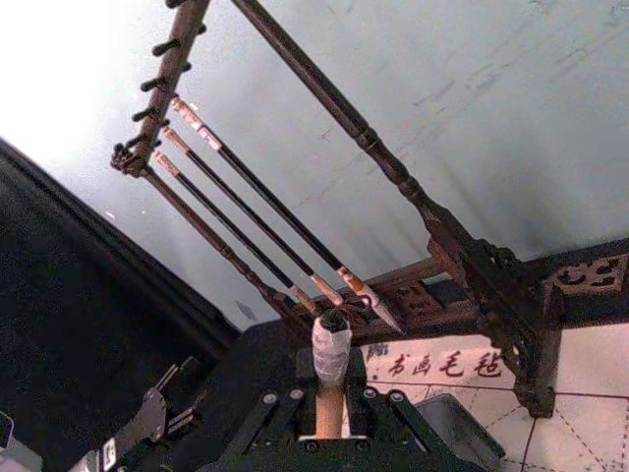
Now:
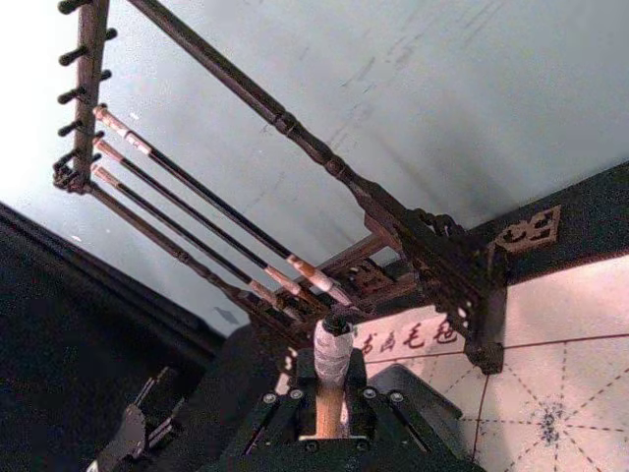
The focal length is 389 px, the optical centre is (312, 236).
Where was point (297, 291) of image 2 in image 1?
[339, 302]
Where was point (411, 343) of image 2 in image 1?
[448, 371]
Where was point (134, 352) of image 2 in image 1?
[150, 333]
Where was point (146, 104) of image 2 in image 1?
[209, 96]
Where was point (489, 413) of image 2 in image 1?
[536, 459]
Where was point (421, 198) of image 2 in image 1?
[474, 225]
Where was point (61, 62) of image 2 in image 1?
[154, 52]
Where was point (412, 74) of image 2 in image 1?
[490, 102]
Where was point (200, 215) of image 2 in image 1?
[256, 215]
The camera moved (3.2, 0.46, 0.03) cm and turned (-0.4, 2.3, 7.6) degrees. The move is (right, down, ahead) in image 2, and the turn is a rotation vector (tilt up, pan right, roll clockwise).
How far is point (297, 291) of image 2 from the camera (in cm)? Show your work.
Match in image 1: (339, 302)
Lens distortion: small
Without the rotation = (339, 302) rotated by (0.4, -2.3, -7.6) degrees = (332, 296)
Parallax in x = 332 - 297 = 35 px
Pixels from centre = 332 - 312 = 20 px
Depth = (focal length * move right - pixels from centre * move ahead) / parallax = (389 * 3.2 - 20 * 0.03) / 35 = (1244.8 - 0.6) / 35 = 1244.2 / 35 = 35.5 cm
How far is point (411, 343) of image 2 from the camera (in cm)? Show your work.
Match in image 1: (448, 371)
Lens distortion: small
Without the rotation = (448, 371) rotated by (0.4, -2.3, -7.6) degrees = (447, 348)
Parallax in x = 447 - 411 = 36 px
Pixels from centre = 447 - 312 = 135 px
Depth = (focal length * move right - pixels from centre * move ahead) / parallax = (389 * 3.2 - 135 * 0.03) / 36 = (1244.8 - 4.05) / 36 = 1240.75 / 36 = 34.5 cm
